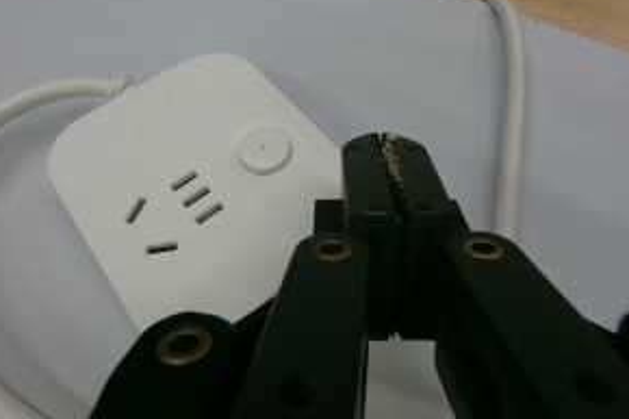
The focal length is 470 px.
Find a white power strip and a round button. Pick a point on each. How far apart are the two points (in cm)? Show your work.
White power strip: pixel (194, 168), depth ≈ 12.9 cm
Round button: pixel (263, 150), depth ≈ 13.0 cm
Offset across the image ≈ 2.0 cm
Depth offset = 13.0 - 12.9 = 0.1 cm
Total distance = √(offset across the image² + depth offset²) = √(2.0² + 0.1²) = 2.0 cm
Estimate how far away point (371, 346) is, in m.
0.136
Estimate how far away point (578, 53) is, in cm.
20.1
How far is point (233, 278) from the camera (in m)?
0.112
